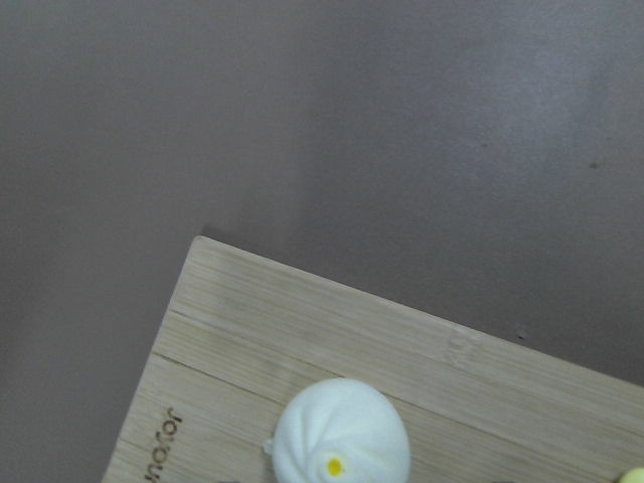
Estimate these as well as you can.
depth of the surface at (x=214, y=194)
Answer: I'd estimate 10.4in.
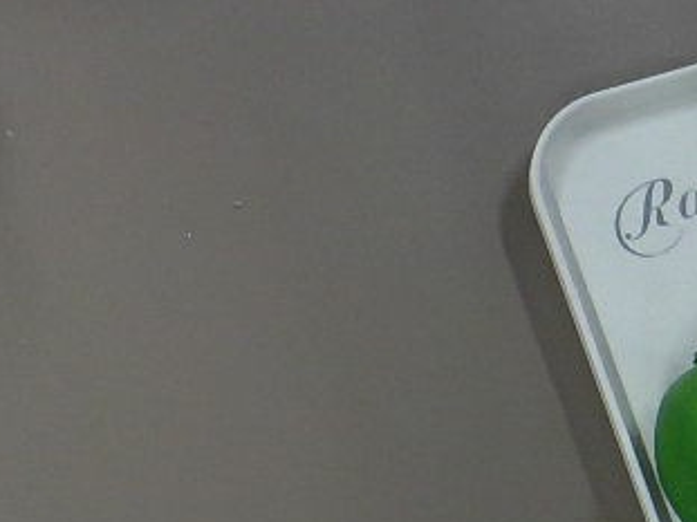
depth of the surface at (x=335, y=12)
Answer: I'd estimate 16.3in.
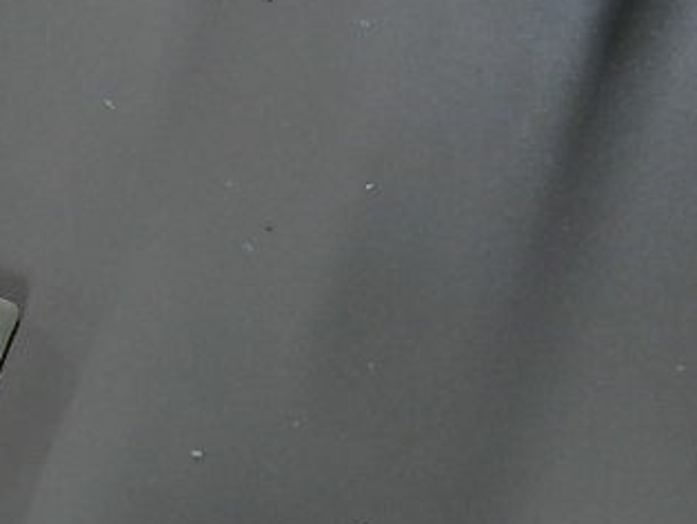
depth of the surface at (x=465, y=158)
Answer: I'd estimate 12.6in.
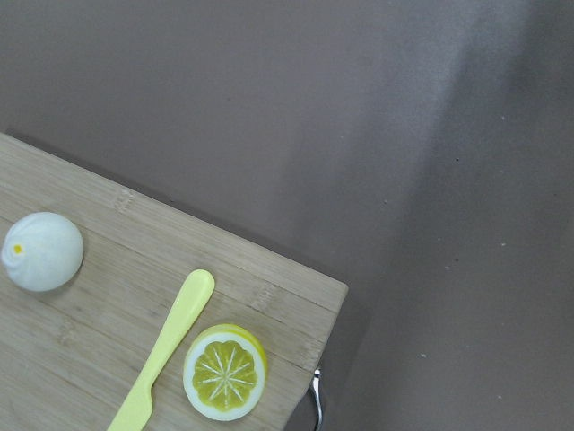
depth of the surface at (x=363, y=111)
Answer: I'd estimate 12.7in.
